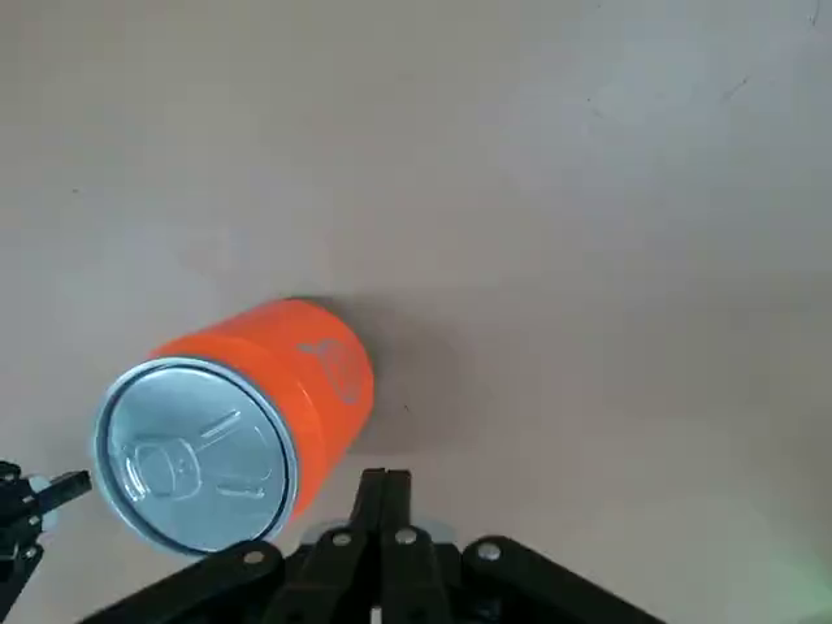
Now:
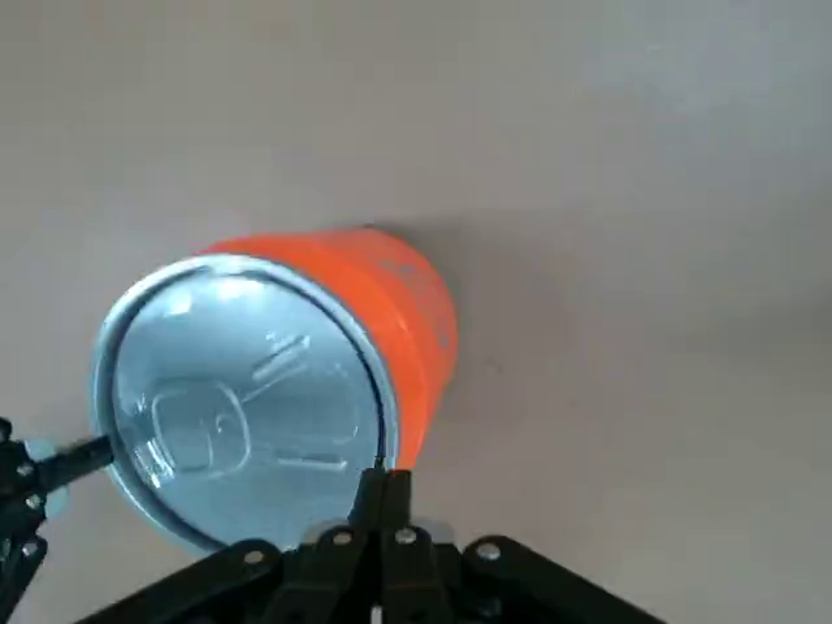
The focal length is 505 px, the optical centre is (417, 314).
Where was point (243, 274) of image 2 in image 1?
[195, 370]
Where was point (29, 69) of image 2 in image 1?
[37, 162]
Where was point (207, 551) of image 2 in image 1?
[176, 552]
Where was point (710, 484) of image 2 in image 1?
[566, 498]
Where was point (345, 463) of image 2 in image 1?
[263, 494]
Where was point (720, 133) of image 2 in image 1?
[567, 238]
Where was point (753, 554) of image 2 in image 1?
[598, 551]
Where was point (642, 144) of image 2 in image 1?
[511, 244]
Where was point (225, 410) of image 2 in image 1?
[184, 456]
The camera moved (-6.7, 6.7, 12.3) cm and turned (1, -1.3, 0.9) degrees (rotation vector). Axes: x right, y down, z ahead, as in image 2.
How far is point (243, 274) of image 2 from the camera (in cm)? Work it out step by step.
Match in image 1: (195, 370)
Lens distortion: small
With the camera's turn undone = (195, 370) rotated by (-1, 1.3, -0.9) degrees = (209, 382)
Shift in y = 382 − 274 = 108 px
Pixels from centre = 382 − 314 = 68 px
Depth = (focal length × move down − pixels from centre × move ahead) / shift = (505 × 6.7 − 68 × 12.3) / 108 = (3383.5 − 836.4) / 108 = 2547.1 / 108 = 23.6 cm
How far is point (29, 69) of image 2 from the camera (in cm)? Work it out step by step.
Match in image 1: (37, 162)
Lens distortion: small
With the camera's turn undone = (37, 162) rotated by (-1, 1.3, -0.9) degrees = (54, 180)
Shift in y = 180 − 69 = 111 px
Pixels from centre = 180 − 314 = -134 px
Depth = (focal length × move down − pixels from centre × move ahead) / shift = (505 × 6.7 − (-134) × 12.3) / 111 = (3383.5 − (-1648.2)) / 111 = 5031.7 / 111 = 45.3 cm
